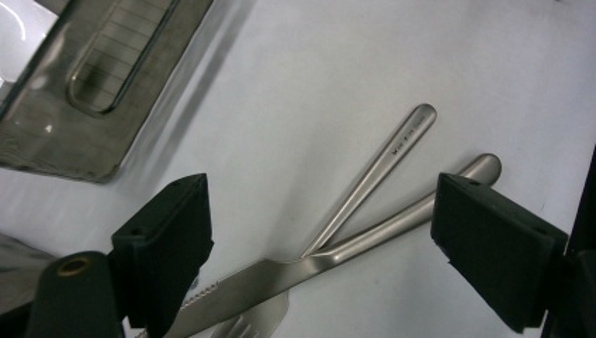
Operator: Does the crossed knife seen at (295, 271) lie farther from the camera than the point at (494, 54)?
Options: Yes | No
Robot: No
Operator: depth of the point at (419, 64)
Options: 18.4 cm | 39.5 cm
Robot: 18.4 cm
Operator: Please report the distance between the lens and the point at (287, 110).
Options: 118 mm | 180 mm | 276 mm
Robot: 180 mm
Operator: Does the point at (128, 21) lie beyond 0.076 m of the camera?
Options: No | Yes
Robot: Yes
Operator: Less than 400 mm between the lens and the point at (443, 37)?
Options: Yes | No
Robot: Yes
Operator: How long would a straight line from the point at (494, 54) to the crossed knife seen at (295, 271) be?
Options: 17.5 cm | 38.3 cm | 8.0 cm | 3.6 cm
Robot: 17.5 cm
